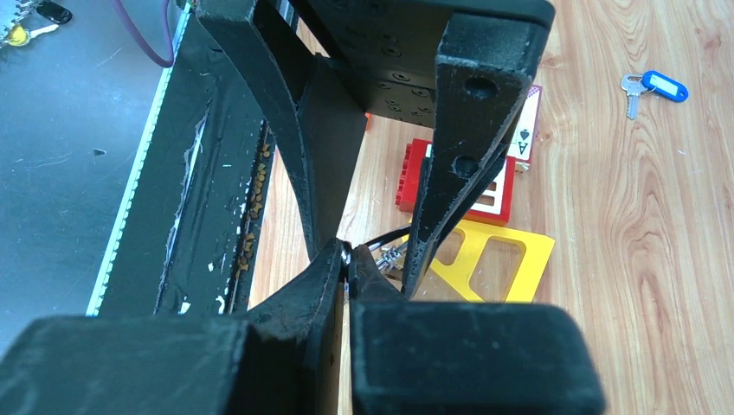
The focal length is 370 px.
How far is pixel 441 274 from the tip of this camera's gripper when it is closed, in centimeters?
19.7

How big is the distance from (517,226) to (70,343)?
362 millimetres

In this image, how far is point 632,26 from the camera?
41.4 centimetres

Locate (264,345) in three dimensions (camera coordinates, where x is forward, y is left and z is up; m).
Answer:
(0.042, 0.011, -0.016)

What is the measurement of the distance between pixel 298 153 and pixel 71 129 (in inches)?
15.84

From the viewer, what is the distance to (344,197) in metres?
0.18

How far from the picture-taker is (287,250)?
0.35 m

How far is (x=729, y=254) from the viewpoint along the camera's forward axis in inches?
13.16

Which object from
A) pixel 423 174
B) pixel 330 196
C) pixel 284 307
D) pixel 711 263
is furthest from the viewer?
pixel 711 263

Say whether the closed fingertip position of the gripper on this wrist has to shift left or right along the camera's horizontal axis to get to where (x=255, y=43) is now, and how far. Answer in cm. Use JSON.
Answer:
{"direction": "left", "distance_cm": 2.4}

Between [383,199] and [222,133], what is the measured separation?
18.8 centimetres

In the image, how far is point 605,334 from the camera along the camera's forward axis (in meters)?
0.32

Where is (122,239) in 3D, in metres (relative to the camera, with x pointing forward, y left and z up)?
(0.363, 0.237, -0.033)

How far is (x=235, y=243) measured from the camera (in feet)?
1.18

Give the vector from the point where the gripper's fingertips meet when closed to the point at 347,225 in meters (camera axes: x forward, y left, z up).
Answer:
(0.210, 0.009, -0.001)

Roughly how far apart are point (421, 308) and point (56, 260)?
0.45 m

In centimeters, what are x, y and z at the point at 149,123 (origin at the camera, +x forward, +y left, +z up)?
(40.2, 23.3, 9.0)

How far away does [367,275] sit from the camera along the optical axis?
10.5 centimetres

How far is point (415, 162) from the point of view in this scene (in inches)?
13.41

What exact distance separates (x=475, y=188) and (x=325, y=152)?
0.07 m

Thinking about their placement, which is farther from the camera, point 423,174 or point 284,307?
point 423,174

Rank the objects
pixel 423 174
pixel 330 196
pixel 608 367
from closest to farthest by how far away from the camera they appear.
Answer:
1. pixel 423 174
2. pixel 330 196
3. pixel 608 367

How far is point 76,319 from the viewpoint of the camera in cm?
3.4

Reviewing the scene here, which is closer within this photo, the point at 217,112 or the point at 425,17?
the point at 425,17

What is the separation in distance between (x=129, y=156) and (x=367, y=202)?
0.848 ft

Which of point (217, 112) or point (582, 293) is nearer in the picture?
point (582, 293)

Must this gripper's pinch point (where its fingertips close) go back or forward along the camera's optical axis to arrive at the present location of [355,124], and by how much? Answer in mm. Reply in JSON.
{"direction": "forward", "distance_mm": 28}
